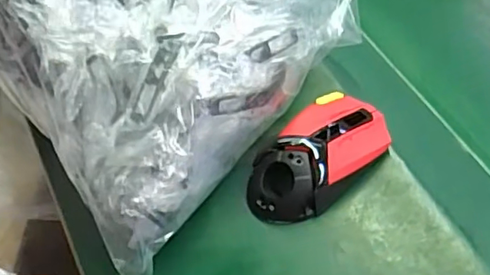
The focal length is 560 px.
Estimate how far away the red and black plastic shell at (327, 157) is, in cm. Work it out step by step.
Opposite edges: (255, 217), (371, 104)
True size ≈ 12.3 cm
Size in pixels = √((371 - 255)² + (217 - 104)²) = 162 px
Depth = focal length × true size / size in pixels = 560 × 12.3 / 162 = 42.5 cm
